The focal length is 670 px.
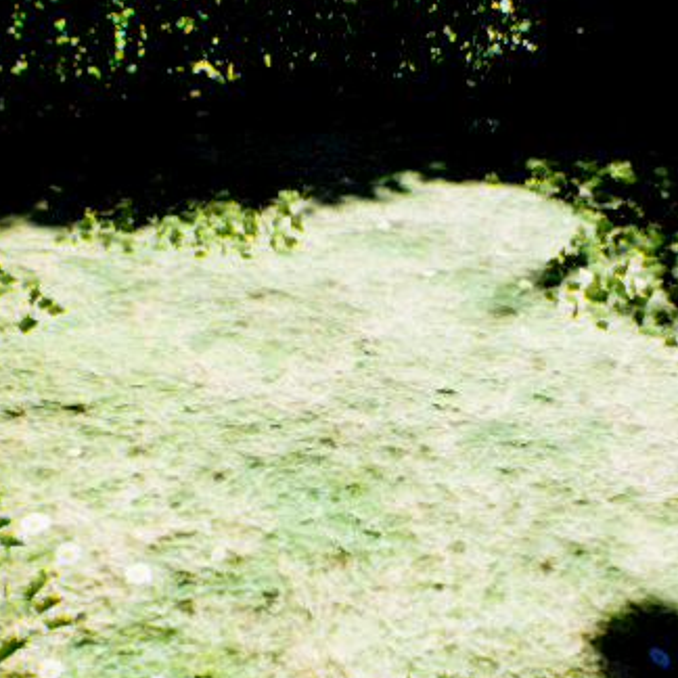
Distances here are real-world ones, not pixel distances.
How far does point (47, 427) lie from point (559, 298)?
9.02 ft

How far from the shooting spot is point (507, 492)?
2510 mm

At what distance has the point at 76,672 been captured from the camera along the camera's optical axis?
1.91 metres

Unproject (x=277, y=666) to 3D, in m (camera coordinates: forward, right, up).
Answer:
(1.95, -0.19, -1.01)

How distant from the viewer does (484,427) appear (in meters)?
2.84

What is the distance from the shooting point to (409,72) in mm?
6657

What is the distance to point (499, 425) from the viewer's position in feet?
9.37

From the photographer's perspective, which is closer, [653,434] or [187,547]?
[187,547]

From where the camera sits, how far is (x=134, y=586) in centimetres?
215

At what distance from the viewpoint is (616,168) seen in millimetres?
5610

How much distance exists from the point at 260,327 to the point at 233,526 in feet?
4.29

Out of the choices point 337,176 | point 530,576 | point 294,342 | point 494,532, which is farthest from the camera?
point 337,176

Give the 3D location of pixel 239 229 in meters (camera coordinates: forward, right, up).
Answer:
(4.45, -0.62, 0.66)

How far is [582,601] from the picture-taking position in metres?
2.12

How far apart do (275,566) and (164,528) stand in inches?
16.8

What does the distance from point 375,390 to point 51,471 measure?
4.51 feet

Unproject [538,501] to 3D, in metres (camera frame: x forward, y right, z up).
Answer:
(2.48, 0.77, -0.63)

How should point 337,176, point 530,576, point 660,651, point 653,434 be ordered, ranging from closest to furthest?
point 660,651
point 530,576
point 653,434
point 337,176

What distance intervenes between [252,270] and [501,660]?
264 cm

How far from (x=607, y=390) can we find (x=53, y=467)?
7.99 ft

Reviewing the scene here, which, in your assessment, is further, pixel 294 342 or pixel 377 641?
pixel 294 342

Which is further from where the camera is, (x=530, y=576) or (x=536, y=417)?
(x=536, y=417)

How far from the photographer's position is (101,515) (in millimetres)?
2384
